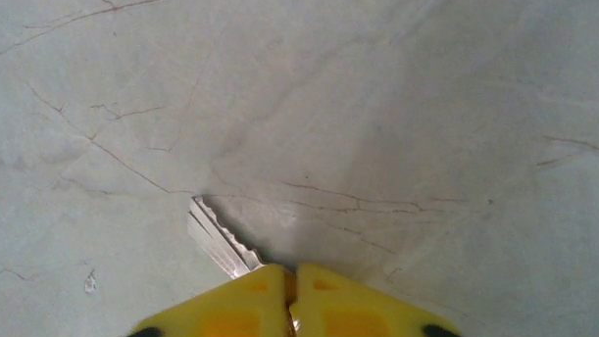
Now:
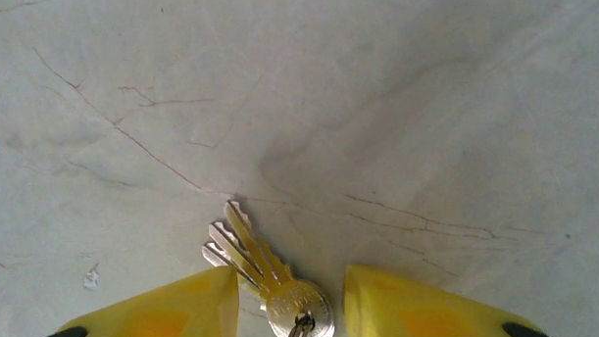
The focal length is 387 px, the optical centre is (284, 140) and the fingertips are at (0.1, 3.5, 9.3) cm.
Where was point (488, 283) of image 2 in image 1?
[424, 258]
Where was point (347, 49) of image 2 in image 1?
[262, 45]
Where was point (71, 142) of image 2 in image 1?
[61, 160]
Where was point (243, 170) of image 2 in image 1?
[196, 169]
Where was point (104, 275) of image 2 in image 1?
[100, 280]
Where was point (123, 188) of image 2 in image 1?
[104, 196]
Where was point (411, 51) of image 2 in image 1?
[315, 39]
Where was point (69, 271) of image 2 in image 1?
[72, 279]
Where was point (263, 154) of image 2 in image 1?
[209, 151]
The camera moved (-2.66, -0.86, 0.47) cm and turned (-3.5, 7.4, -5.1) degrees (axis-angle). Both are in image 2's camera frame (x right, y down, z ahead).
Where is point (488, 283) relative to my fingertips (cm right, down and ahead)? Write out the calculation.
In image 1: (424, 258)
Lens distortion: small
With the camera's turn undone = (424, 258) rotated by (3.5, -7.4, 5.1) degrees = (359, 238)
Disparity in x = 359 − 488 = -129 px
Pixels from centre = 359 − 284 = 75 px
Depth = (focal length × move right − pixels from centre × move ahead) / disparity = (387 × (-2.66) − 75 × 0.47) / (-129) = (-1029.42 − 35.25) / (-129) = -1064.67 / (-129) = 8.3 cm
Right of the camera = (x − centre x) × depth / focal length = (488 − 284) × 8.3 / 387 = 4.4 cm
Down from the camera = (y − centre y) × depth / focal length = (283 − 140) × 8.3 / 387 = 3.1 cm
From the fingertips = (right, down, depth) − fingertips = (4.4, 3.1, 8.3) − (0.1, 3.5, 9.3) = (4.3, -0.4, -1.0) cm
Would closing now pinch that exact spot? maybe
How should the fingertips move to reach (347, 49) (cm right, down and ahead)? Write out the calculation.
In image 1: (262, 45)
Lens distortion: small
With the camera's turn undone = (262, 45) rotated by (3.5, -7.4, 5.1) degrees = (220, 14)
Disparity in x = 220 − 347 = -127 px
Pixels from centre = 220 − 284 = -64 px
Depth = (focal length × move right − pixels from centre × move ahead) / disparity = (387 × (-2.66) − (-64) × 0.47) / (-127) = (-1029.42 − (-30.08)) / (-127) = -999.34 / (-127) = 7.9 cm
Right of the camera = (x − centre x) × depth / focal length = (347 − 284) × 7.9 / 387 = 1.3 cm
Down from the camera = (y − centre y) × depth / focal length = (49 − 140) × 7.9 / 387 = -1.9 cm
From the fingertips = (right, down, depth) − fingertips = (1.3, -1.9, 7.9) − (0.1, 3.5, 9.3) = (1.2, -5.4, -1.4) cm
Would closing now pinch that exact spot? no
